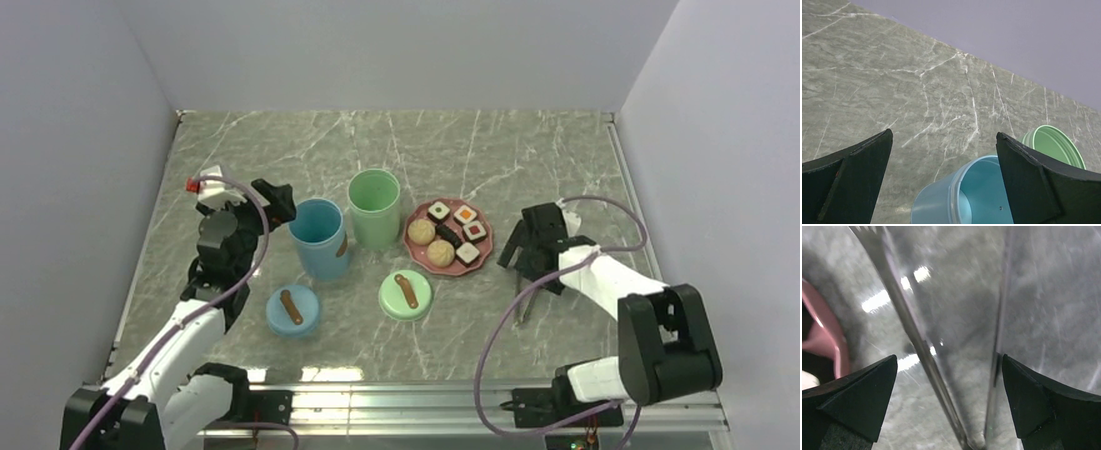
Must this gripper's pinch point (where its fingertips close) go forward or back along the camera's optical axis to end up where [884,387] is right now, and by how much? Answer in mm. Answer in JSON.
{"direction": "back", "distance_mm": 25}

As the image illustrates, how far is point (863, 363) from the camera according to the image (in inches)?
6.74

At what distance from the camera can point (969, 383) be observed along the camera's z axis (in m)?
0.164

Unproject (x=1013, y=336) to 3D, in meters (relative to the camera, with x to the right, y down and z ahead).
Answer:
(0.046, 0.000, 0.143)

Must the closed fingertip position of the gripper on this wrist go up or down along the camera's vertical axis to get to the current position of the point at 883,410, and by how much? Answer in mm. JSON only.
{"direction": "down", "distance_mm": 31}

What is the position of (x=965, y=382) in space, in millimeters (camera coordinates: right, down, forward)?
(10, 40, 164)

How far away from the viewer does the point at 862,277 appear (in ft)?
0.462

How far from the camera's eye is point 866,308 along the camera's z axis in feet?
0.491

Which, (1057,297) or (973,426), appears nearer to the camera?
(1057,297)

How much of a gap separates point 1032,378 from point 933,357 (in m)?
0.087

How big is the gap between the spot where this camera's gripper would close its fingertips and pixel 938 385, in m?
0.034

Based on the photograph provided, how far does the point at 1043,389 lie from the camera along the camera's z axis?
0.263ft

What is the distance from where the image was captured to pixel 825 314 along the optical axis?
0.458ft

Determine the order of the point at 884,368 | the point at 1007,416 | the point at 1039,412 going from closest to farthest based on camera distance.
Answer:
1. the point at 1039,412
2. the point at 884,368
3. the point at 1007,416

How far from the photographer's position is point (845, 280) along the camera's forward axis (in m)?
0.143

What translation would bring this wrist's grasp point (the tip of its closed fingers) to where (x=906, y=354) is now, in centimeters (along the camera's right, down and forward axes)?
(-3.7, -0.3, 1.2)

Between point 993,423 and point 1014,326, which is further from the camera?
point 993,423

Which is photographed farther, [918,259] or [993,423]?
[993,423]

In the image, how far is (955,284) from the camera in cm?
13.4

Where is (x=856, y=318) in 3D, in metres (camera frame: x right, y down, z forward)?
(-0.083, -0.015, 0.154)

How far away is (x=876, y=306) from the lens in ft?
0.486

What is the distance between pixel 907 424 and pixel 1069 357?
0.167 metres

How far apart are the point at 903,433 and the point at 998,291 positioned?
0.178m

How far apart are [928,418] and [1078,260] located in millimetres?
184

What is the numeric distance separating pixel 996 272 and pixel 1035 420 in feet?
0.310

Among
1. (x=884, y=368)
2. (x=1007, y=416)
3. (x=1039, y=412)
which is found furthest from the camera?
(x=1007, y=416)

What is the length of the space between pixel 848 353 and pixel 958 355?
0.098 m
